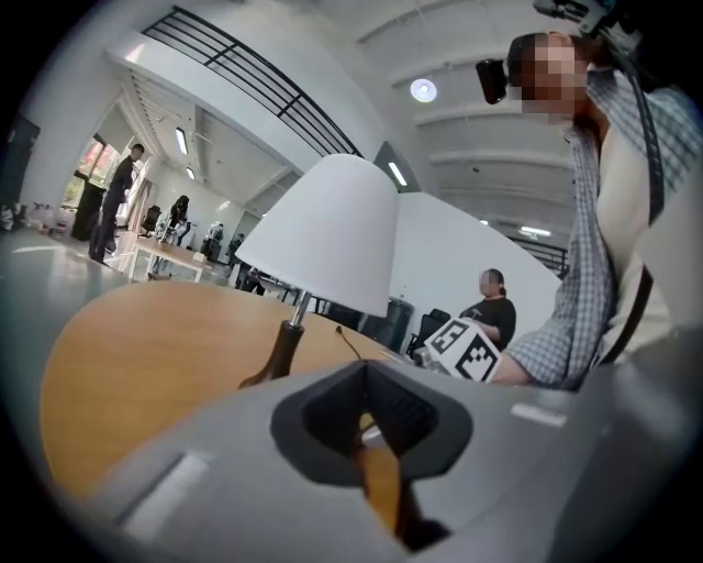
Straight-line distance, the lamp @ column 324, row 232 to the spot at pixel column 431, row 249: 3.0 meters.
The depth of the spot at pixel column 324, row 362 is 0.4 meters.
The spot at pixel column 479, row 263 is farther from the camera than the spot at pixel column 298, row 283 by 2.1 meters.
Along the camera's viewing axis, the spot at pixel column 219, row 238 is 4.5 meters out.
